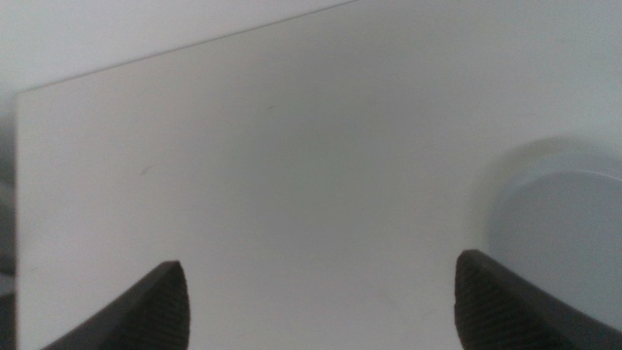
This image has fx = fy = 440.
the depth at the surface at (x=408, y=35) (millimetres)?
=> Looks like 514 mm.
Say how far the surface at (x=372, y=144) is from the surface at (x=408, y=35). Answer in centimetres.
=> About 15.0 cm apart.
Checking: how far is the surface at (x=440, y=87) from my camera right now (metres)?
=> The camera is 0.480 m from the surface at (x=440, y=87).
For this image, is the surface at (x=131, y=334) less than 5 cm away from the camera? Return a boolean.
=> False
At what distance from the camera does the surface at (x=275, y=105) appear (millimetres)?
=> Around 490 mm.
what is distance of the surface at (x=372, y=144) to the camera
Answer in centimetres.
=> Close to 45.9 cm.
